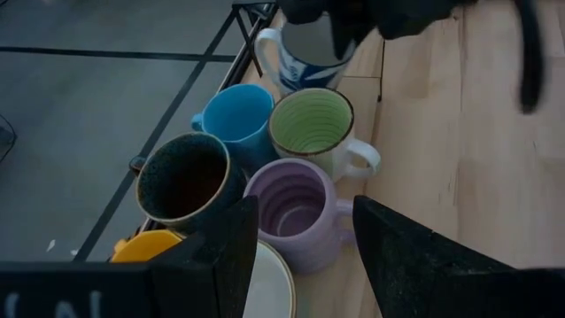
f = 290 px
I want to know how far pixel (151,66) is from the camera.
=> It's about 2294 mm away.
Depth to the plain white mug at pixel (271,283), please.
=> Roughly 207 mm.
Which one's further back, pixel (162,166) or pixel (413,128)?
=> Farther: pixel (413,128)
camera to pixel (272,202) distance pls
=> Looks like 293 mm.
Measure the straight-line distance from the plain white mug at pixel (271,283) to pixel (162,166).
=> About 173 mm apart.
What's the depth to pixel (240,192)?
=> 283 mm, roughly.
For pixel (336,19) and pixel (50,159), whose distance to the camera is larger?
=> Looks like pixel (50,159).
How far off is pixel (336,19) from pixel (413,128)?
=> About 226 mm, straight-line.
